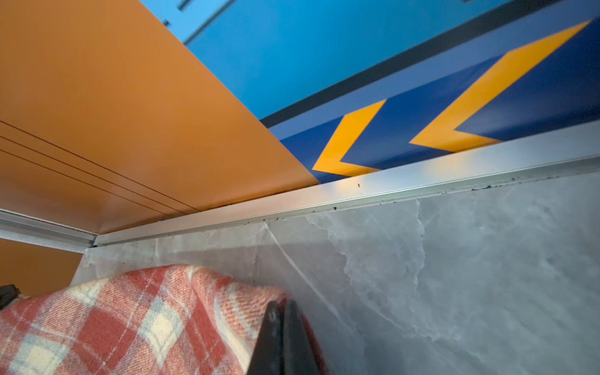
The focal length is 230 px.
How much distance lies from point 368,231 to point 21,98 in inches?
10.81

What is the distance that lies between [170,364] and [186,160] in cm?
16.1

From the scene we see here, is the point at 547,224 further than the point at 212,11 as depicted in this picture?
Yes

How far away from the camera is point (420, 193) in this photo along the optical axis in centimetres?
16.7

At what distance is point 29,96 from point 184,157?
11.3 cm

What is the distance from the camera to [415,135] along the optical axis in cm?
17.3

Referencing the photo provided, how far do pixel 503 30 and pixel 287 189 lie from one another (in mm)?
196

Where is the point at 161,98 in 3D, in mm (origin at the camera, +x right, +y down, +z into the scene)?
(-96, -58, 151)

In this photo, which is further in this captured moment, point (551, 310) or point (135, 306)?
point (135, 306)

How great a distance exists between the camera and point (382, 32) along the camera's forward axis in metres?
0.11

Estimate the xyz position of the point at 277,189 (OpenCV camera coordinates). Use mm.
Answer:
(-27, 2, 262)

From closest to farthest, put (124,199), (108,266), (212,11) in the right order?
(212,11), (124,199), (108,266)

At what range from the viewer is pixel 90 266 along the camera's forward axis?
1.392 ft

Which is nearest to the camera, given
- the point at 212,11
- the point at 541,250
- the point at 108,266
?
the point at 212,11

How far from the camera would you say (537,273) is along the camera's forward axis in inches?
4.85

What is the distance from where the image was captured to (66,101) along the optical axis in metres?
0.16

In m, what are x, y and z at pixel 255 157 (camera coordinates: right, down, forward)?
(-0.041, -0.026, 0.208)

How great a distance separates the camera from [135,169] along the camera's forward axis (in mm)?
239

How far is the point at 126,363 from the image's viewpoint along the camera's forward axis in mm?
186

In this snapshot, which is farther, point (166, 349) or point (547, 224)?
point (166, 349)

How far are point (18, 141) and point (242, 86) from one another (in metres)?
0.25

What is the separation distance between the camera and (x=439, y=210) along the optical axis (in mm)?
155

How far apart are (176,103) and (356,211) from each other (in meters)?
0.15
